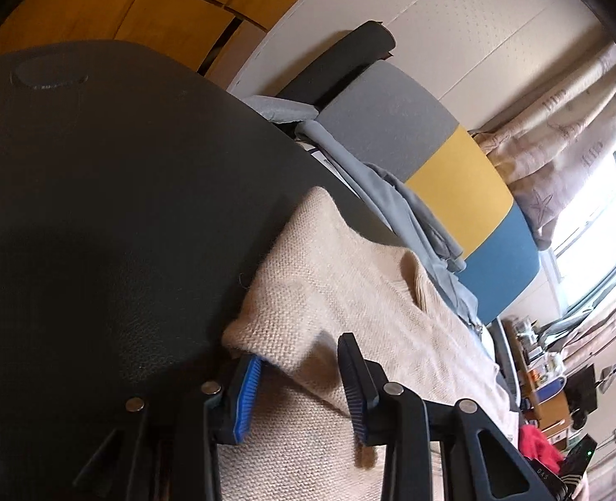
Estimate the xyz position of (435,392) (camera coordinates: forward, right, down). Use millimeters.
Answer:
(163, 102, 109)

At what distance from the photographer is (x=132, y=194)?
131mm

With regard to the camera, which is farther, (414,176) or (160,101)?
(414,176)

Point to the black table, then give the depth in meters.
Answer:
(98,229), 0.103 meters

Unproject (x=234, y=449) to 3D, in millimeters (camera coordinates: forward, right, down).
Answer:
(75, -28, 76)

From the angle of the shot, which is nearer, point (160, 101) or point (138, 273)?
point (138, 273)

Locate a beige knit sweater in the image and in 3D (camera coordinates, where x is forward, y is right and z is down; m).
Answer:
(349, 296), at (0.166, 0.027, 0.030)

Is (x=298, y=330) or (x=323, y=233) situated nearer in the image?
(x=298, y=330)

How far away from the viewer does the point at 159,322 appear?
0.100m

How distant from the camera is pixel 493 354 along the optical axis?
29.66 inches

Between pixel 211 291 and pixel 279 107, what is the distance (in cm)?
56.4

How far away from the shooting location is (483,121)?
2.800 feet

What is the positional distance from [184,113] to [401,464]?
318mm

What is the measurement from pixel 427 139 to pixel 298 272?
85.4cm

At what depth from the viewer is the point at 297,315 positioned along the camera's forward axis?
0.403 ft

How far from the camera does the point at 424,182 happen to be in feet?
2.657

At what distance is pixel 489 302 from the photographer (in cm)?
89.6

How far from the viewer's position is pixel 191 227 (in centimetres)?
14.7

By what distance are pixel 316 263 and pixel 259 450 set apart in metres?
0.111
